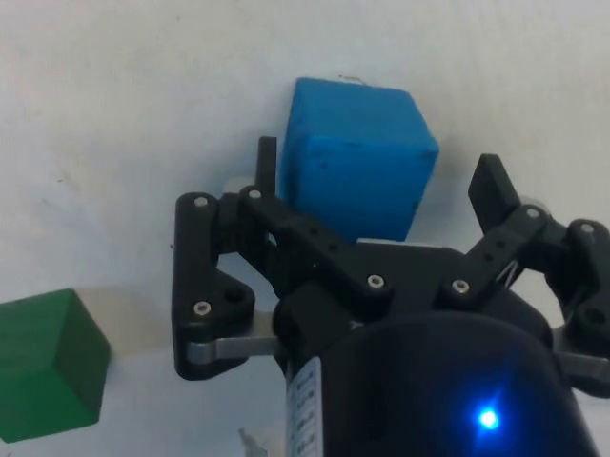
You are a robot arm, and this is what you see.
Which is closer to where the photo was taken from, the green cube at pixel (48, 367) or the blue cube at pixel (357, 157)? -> blue cube
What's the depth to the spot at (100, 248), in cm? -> 28.3
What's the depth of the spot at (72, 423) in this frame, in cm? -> 28.7
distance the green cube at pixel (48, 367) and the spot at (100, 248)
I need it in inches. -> 2.3
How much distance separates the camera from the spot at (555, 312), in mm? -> 362
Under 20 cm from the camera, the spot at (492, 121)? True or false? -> False.
